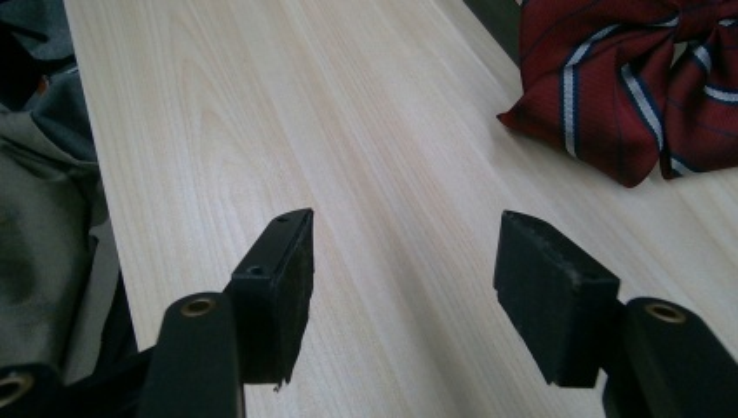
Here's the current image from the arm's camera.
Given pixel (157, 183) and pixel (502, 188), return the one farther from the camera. The more distant is pixel (157, 183).
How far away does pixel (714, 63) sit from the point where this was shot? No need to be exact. Depth: 16 centimeters.
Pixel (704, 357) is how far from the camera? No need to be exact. Depth: 6 centimeters.
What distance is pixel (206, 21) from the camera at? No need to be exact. Looks like 24 centimeters.
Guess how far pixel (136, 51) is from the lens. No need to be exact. Around 24 centimeters.
